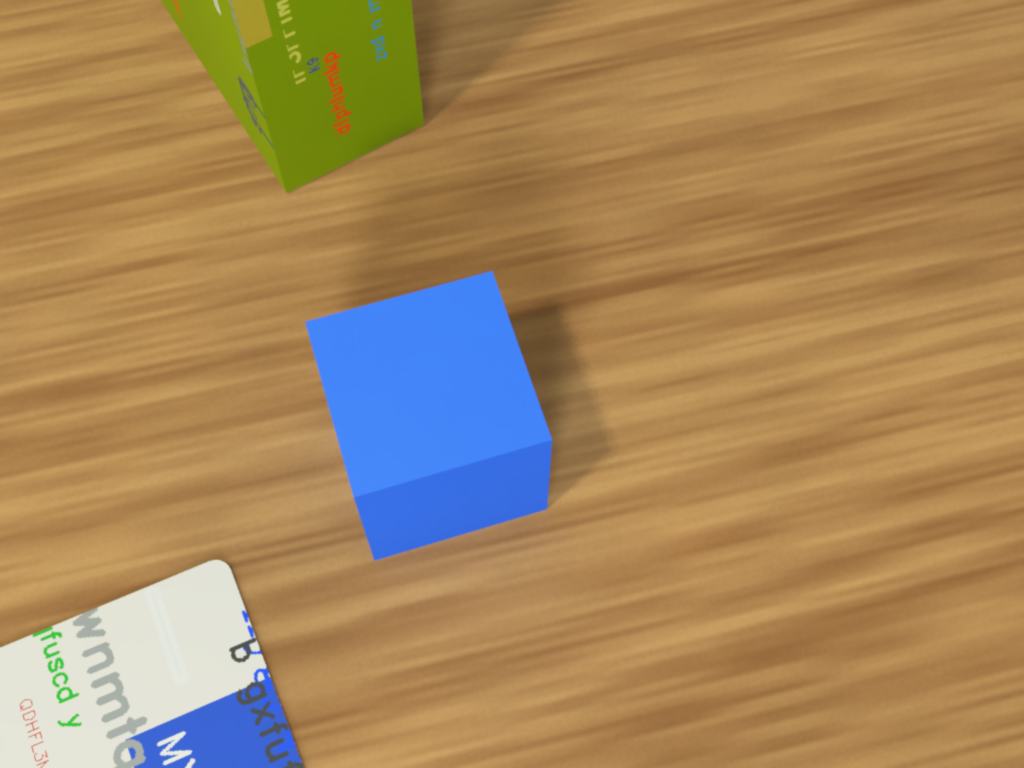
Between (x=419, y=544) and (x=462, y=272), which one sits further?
(x=462, y=272)

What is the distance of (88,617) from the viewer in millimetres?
238

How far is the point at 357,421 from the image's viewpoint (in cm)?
21.8

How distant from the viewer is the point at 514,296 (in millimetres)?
269

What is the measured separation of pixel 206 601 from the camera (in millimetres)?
240

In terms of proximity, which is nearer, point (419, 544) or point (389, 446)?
point (389, 446)

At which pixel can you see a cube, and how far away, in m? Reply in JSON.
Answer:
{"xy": [433, 414], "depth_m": 0.219}

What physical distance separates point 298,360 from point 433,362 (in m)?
0.050

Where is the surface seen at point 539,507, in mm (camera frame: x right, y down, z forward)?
(5, 24, 246)

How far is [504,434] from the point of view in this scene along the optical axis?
0.217m

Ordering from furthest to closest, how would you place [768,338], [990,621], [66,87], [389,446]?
[66,87] → [768,338] → [990,621] → [389,446]

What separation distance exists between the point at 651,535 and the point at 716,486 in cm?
1.7

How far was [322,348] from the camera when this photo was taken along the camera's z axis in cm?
22.4

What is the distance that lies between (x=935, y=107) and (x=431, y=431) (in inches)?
5.92

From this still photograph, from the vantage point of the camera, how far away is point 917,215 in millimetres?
278

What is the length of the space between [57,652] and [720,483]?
0.130m

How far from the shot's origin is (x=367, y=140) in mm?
280

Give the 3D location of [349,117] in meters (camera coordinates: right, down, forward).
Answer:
(-0.035, -0.057, 0.270)
